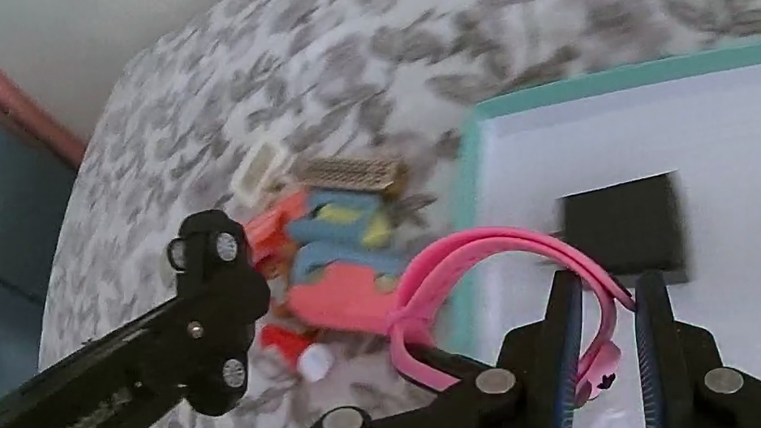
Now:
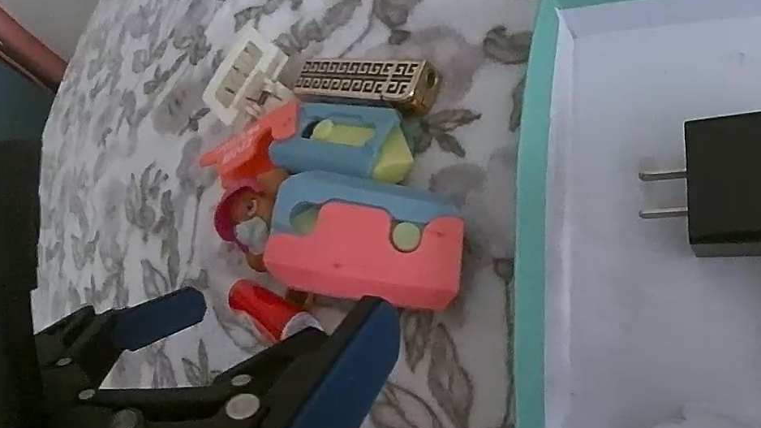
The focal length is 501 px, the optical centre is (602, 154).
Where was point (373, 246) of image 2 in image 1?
[364, 293]
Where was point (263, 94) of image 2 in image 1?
[278, 184]
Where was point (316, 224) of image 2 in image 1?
[323, 279]
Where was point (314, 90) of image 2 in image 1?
[317, 182]
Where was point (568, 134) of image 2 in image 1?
[495, 209]
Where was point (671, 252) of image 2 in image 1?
hidden
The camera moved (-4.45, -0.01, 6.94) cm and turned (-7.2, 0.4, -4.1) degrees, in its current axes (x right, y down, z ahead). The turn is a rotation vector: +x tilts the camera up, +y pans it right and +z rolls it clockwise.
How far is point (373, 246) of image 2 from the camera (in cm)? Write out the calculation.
Same point in image 1: (364, 293)
Lens distortion: too large to triangulate
Depth ≈ 15.3 cm
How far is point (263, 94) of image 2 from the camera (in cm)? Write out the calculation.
Same point in image 1: (278, 184)
Lens distortion: too large to triangulate
Depth ≈ 21.6 cm
